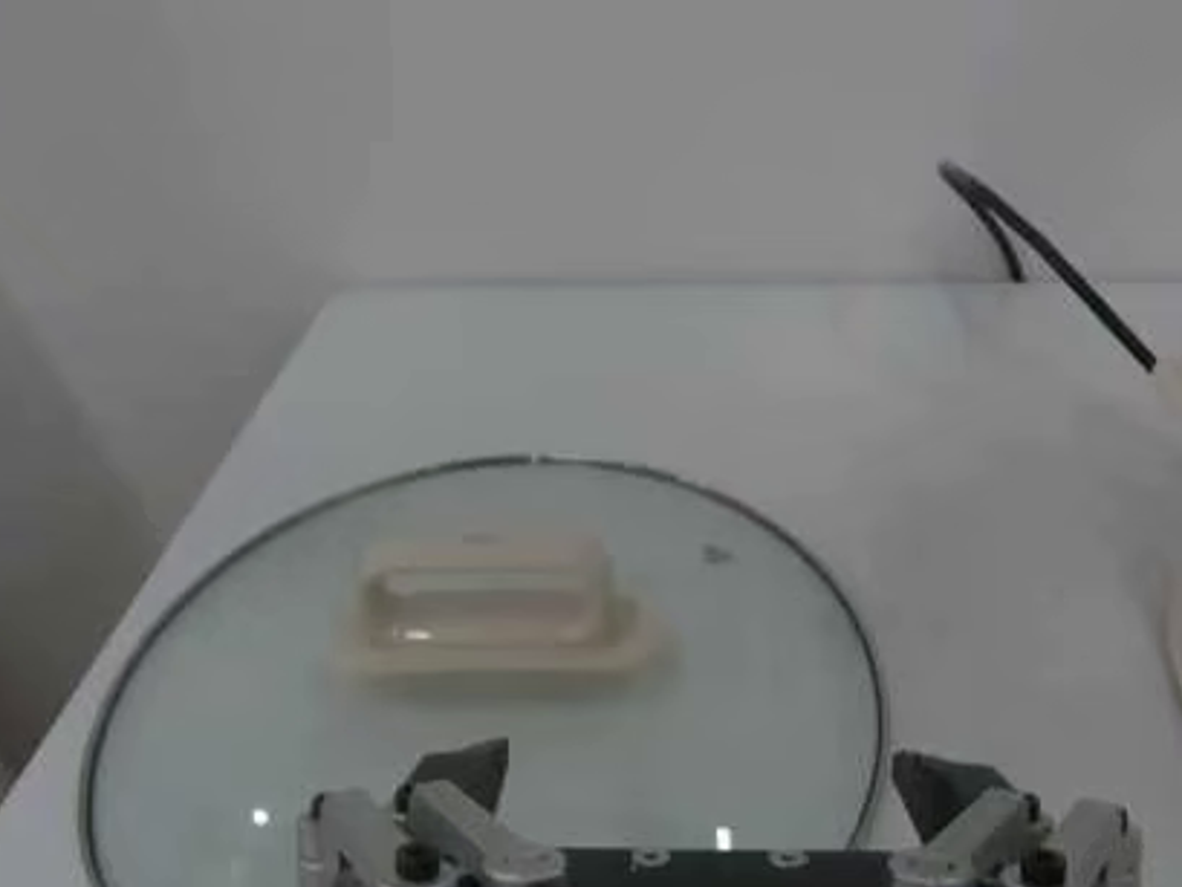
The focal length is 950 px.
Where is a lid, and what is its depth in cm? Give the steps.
Location: (709, 752)
Opposite edges: (93, 875), (826, 575)
Apparent size = sqrt((826 - 93)**2 + (875 - 575)**2) = 792 px
Real size ~ 27.3 cm
Depth = focal length * real size / apparent size = 950 * 27.3 / 792 = 32.7 cm
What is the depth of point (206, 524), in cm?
42.0
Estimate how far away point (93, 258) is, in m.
0.592
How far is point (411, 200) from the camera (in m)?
0.575
